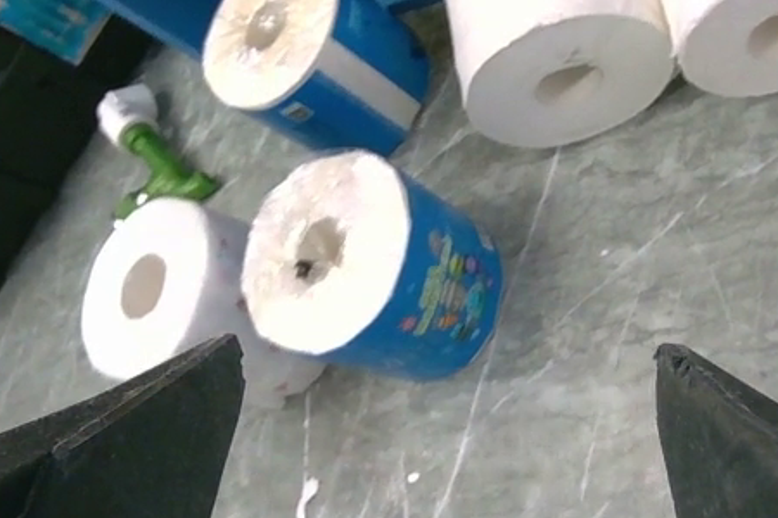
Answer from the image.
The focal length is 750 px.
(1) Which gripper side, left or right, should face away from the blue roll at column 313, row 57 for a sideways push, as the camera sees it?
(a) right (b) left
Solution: (a) right
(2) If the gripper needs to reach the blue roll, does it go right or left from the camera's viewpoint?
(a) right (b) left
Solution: (b) left
